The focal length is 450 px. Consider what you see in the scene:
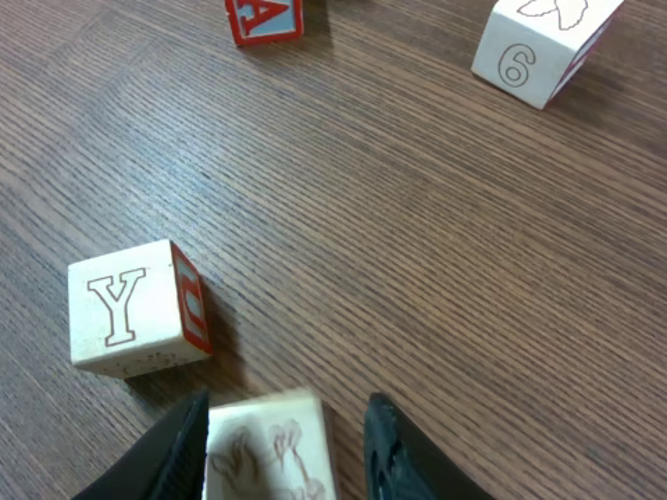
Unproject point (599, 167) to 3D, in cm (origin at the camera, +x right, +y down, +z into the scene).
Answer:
(9.1, -2.9, 16.5)

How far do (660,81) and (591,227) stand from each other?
7.0 centimetres

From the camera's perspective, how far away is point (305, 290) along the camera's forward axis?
148 mm

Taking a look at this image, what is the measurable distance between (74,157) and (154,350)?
0.333 ft

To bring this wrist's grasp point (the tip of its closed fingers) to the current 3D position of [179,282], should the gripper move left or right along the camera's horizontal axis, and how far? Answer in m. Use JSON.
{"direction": "left", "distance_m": 0.033}

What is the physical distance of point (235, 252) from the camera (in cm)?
15.3

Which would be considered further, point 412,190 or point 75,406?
point 412,190

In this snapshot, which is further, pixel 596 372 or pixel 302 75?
pixel 302 75

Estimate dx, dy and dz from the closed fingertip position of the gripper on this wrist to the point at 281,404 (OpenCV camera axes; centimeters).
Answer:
(-0.2, 0.2, 1.1)

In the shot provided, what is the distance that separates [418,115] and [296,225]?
0.064 meters

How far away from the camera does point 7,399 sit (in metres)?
0.134

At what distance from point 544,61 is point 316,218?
0.092 meters

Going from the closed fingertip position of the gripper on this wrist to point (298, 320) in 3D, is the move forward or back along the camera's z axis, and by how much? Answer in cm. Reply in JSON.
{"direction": "forward", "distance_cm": 5.0}

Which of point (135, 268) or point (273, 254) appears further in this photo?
point (273, 254)

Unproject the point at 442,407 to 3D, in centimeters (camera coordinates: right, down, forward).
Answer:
(3.1, 4.6, 13.4)

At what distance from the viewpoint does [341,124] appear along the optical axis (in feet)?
0.570

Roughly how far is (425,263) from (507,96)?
0.076 meters

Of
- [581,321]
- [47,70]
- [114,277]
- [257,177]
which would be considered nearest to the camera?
[114,277]

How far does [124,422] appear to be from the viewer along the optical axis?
13.2 centimetres

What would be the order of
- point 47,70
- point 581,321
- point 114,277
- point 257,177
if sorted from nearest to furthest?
point 114,277 < point 581,321 < point 257,177 < point 47,70

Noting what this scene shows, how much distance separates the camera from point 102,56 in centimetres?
19.1

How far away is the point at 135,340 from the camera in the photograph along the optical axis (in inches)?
4.37

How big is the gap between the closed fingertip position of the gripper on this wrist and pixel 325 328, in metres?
0.050

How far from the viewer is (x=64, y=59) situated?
0.627 ft

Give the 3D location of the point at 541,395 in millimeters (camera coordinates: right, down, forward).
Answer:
(59, 42, 135)

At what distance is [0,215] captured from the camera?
160 mm

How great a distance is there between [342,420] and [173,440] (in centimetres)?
7.2
